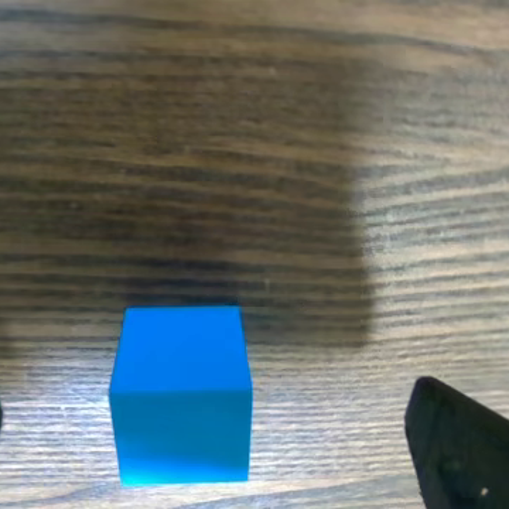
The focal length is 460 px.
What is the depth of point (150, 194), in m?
0.092
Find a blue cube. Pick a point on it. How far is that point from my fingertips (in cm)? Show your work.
Where the fingertips would meet: pixel (201, 401), depth ~ 9.9 cm
Blue cube: pixel (181, 381), depth ~ 8.3 cm
Ahead = object depth - fingertip depth = 8.3 - 9.9 = -1.6 cm
Right of the fingertips ~ -0.4 cm
Down from the fingertips ~ -0.9 cm
Total distance = sqrt(ahead**2 + right**2 + down**2) = sqrt((-1.6)**2 + (-0.4)**2 + (-0.9)**2) = 1.9 cm
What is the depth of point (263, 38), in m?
0.080
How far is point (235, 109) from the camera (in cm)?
8.5
